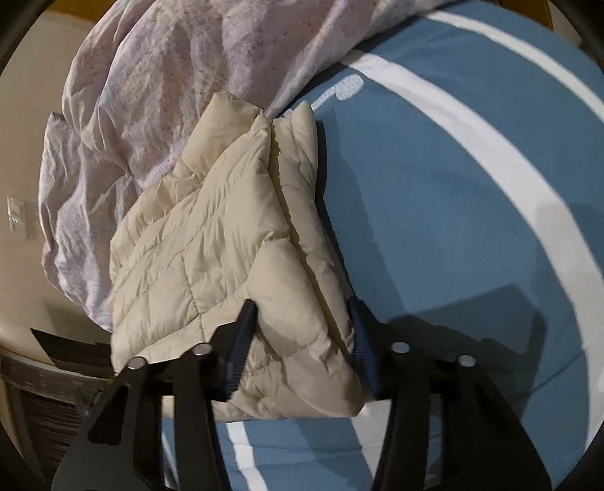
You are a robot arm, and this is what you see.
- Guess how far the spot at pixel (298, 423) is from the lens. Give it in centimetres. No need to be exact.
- 12 centimetres
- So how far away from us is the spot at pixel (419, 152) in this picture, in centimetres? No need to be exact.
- 12 centimetres
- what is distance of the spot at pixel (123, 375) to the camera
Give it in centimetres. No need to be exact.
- 5 centimetres
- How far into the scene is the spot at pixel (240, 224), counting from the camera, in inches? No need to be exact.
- 5 inches
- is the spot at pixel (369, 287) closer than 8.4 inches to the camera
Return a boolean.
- true
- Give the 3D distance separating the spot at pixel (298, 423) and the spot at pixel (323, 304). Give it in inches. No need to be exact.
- 4 inches
